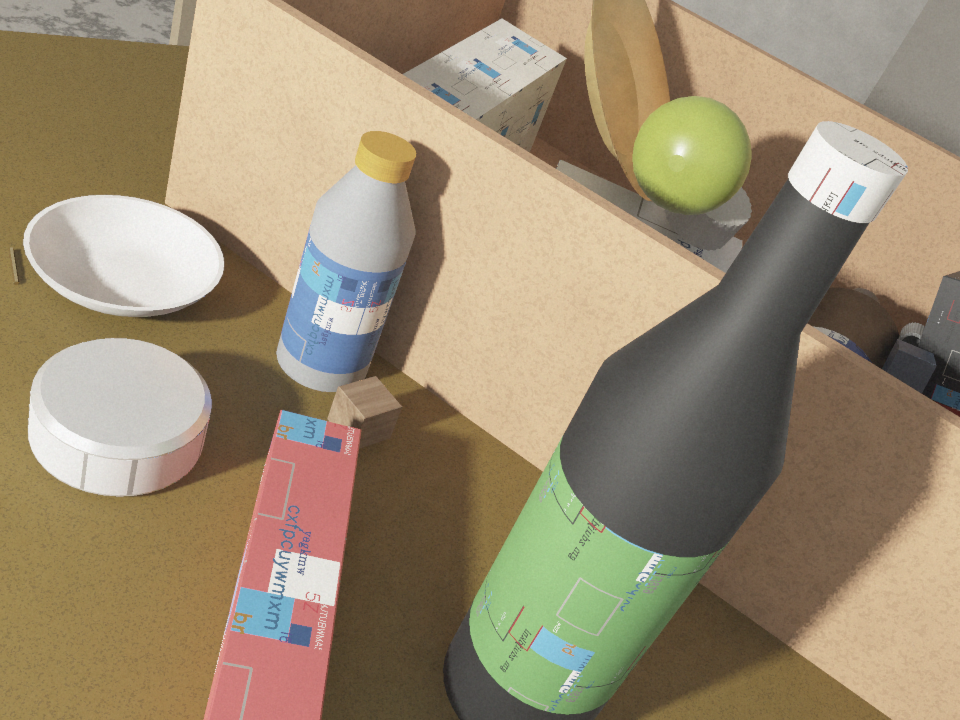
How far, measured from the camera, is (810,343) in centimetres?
47.8

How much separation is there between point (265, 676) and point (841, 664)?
12.85 inches

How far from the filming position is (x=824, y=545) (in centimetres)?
51.9

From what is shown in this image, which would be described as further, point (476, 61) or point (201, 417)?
point (476, 61)

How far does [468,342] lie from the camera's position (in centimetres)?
58.8

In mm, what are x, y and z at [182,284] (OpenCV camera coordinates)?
(-184, -47, 610)

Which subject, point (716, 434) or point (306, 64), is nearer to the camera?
point (716, 434)

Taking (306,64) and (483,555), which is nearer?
(483,555)

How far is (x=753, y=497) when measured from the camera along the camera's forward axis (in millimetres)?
348

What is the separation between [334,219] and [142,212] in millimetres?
174

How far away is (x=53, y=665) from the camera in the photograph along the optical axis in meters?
0.41

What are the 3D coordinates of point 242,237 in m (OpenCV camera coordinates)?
(-0.157, -0.081, 0.651)

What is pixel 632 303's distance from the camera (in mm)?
520

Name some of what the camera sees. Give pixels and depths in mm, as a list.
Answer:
- cube (366,410): 547 mm
- can (118,416): 475 mm

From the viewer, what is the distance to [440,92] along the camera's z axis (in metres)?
0.71

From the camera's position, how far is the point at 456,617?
1.625 feet

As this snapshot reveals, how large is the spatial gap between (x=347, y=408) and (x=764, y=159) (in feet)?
1.57

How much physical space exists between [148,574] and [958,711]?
0.42 meters
